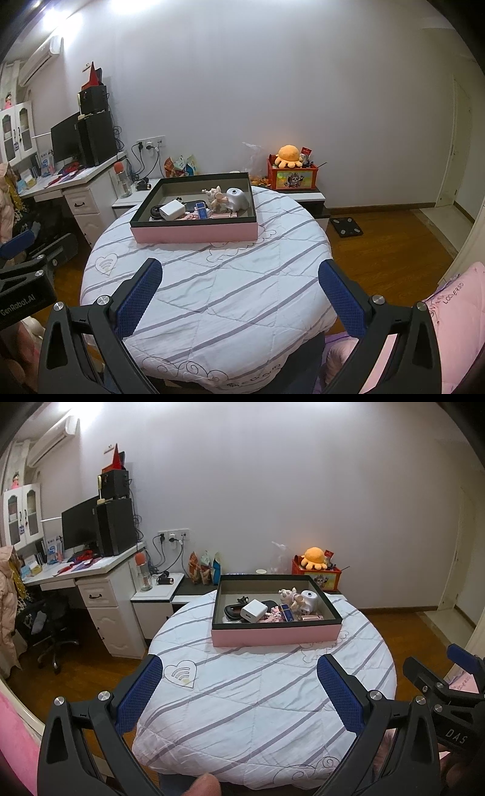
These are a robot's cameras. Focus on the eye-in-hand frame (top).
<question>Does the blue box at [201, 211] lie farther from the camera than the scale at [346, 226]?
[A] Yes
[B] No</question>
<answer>B</answer>
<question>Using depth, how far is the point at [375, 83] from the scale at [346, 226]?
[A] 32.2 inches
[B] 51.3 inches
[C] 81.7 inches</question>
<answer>B</answer>
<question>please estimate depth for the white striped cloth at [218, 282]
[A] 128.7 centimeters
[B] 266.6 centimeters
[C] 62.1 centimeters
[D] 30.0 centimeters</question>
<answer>D</answer>
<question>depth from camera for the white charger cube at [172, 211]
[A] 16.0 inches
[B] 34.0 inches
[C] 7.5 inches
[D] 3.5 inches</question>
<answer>A</answer>
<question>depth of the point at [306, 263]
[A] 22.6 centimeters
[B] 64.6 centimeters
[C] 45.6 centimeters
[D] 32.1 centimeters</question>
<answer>D</answer>
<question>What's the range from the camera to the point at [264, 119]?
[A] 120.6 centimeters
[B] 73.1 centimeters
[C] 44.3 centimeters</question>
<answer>A</answer>
